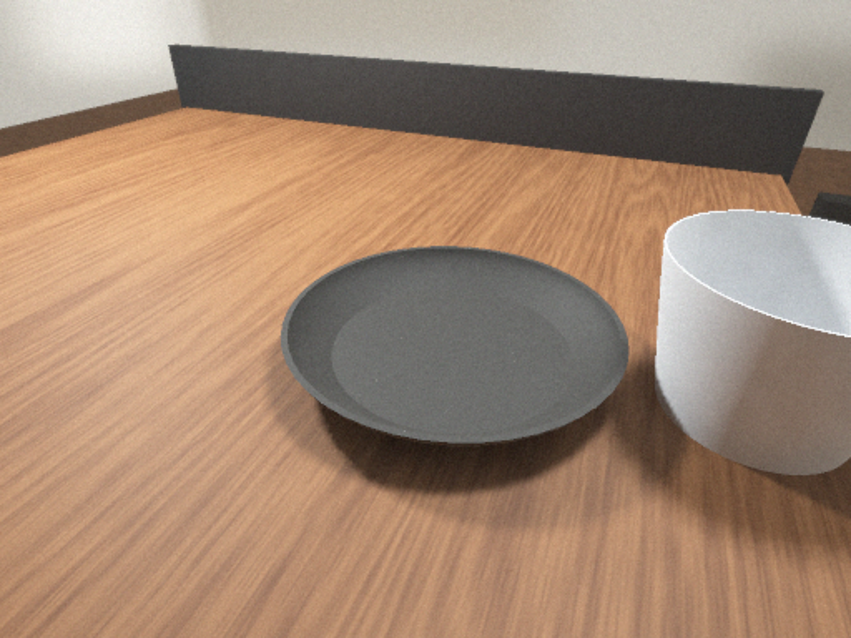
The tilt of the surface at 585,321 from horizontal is 41 degrees.
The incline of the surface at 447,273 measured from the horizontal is 38 degrees.
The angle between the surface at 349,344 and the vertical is 90 degrees.
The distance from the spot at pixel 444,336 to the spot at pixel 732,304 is 18.8 centimetres.
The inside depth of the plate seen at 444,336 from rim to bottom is 2.4 centimetres.
